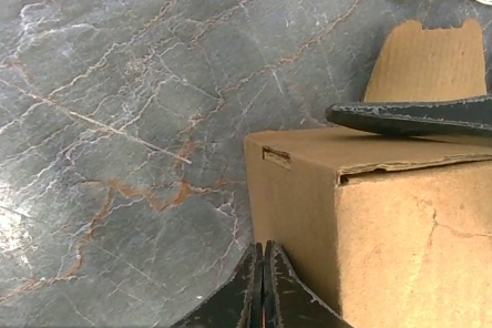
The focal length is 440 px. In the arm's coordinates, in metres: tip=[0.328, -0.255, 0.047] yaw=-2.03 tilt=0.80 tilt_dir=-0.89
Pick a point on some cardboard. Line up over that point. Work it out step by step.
Cardboard: pixel (407, 232)
Spot straight below the gripper: (262, 254)
Error right in the picture ≈ 0.013 m
Error up in the picture ≈ 0.019 m
Picture right, in the arm's axes = (cos(yaw), sin(yaw)) = (cos(-2.03), sin(-2.03)) = (-0.443, -0.896)
Picture up, in the arm's axes = (-sin(yaw), cos(yaw)) = (0.896, -0.443)
Move = error right × picture right + error up × picture up = 0.013 × (-0.443, -0.896) + 0.019 × (0.896, -0.443) = (0.011, -0.020) m
Target = tip + move = (0.328, -0.255) + (0.011, -0.020) = (0.339, -0.275) m
Length of the move = √(0.011² + (-0.020)²) = 0.023 m
Lined up to begin with (within 0.02 m)? 0.023 ≥ 0.02, so no
